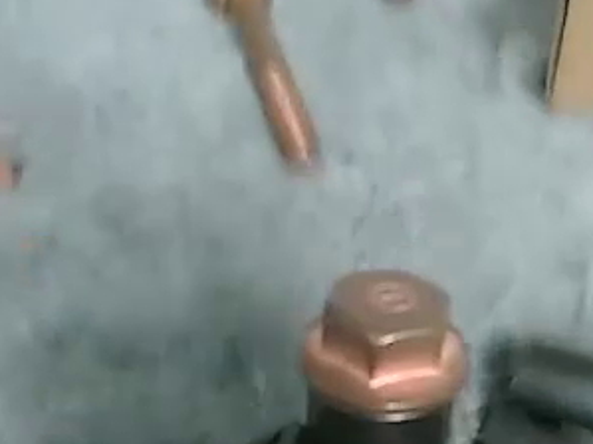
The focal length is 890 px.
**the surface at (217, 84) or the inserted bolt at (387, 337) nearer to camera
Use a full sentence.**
Of the surface at (217, 84) and the inserted bolt at (387, 337), the one in front from the camera's view is the inserted bolt at (387, 337).

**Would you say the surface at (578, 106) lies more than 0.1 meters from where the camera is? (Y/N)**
Y

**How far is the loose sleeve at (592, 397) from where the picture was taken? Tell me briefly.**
The loose sleeve at (592, 397) sits 17 centimeters from the camera.

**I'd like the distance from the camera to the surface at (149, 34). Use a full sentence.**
The camera is separated from the surface at (149, 34) by 26 centimeters.

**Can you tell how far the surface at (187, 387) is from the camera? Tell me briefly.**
The surface at (187, 387) is at a depth of 19 centimeters.

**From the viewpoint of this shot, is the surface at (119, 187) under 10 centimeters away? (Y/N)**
N

